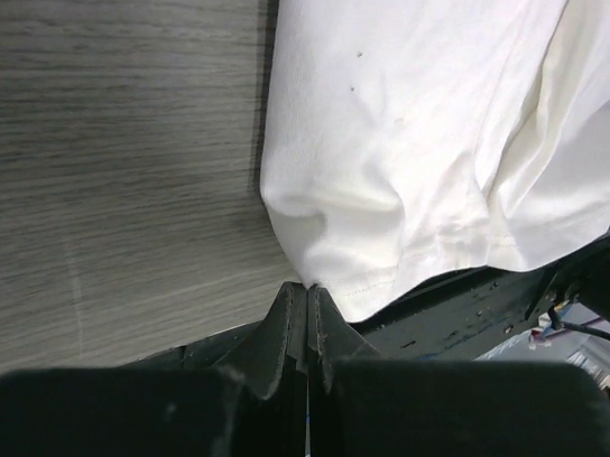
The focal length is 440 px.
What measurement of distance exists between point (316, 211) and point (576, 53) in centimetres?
14.7

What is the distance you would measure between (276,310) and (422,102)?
10.5cm

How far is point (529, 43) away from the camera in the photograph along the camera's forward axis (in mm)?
188

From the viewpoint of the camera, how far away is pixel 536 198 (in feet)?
0.78

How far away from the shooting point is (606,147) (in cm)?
25.1

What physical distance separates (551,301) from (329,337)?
0.42 metres

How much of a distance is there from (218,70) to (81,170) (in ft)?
0.15

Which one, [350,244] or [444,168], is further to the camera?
[444,168]

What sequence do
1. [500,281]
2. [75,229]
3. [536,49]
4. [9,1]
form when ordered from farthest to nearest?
[500,281]
[536,49]
[75,229]
[9,1]

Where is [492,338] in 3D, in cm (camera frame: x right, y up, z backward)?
(17.7, -10.4, -40.6)

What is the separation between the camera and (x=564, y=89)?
20.7 cm

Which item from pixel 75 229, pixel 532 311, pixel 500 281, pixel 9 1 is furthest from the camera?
pixel 532 311

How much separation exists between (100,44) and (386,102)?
3.77 inches

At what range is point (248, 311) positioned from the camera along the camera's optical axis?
0.604 feet

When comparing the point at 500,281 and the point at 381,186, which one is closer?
the point at 381,186

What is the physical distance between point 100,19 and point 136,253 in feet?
0.22

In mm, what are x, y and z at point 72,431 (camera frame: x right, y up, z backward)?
(-16, -14, -31)

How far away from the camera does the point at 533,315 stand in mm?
428

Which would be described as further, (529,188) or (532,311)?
(532,311)

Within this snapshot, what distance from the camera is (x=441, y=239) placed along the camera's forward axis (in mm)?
216

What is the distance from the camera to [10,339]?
0.13 meters

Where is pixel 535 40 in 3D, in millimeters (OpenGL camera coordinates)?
(100, 82, -189)

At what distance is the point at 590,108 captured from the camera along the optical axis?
0.24m
